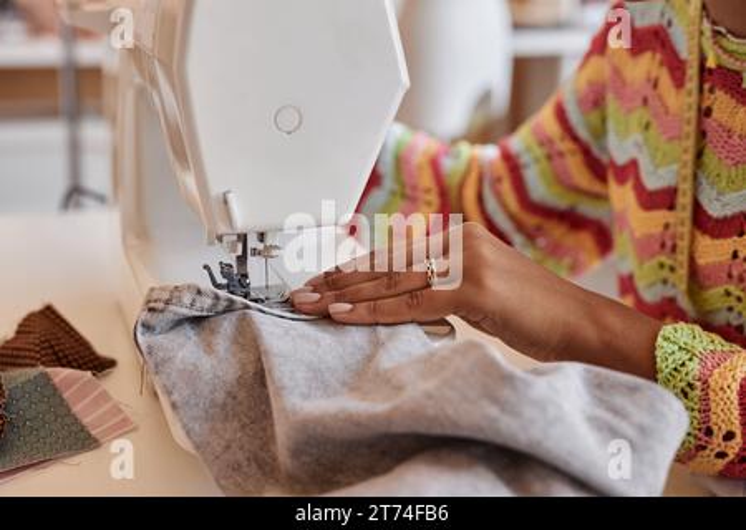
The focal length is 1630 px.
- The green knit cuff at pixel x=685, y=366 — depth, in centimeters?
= 97.5
